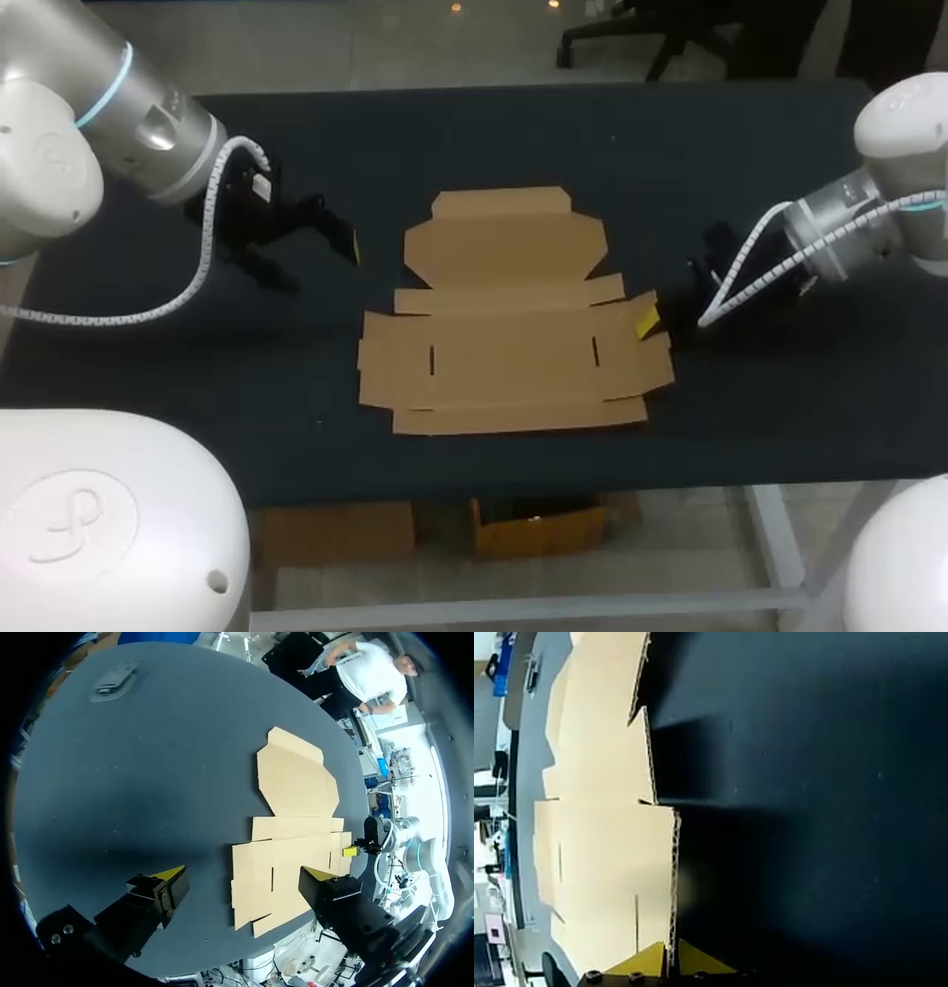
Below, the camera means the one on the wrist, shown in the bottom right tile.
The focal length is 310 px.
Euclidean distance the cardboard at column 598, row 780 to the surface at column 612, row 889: 7.0 cm.
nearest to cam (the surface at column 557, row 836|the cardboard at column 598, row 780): The cardboard at column 598, row 780.
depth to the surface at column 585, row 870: 20.3 cm.
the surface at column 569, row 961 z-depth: 29.2 cm.
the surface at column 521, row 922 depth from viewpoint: 117.3 cm.
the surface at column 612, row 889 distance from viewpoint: 16.3 cm.
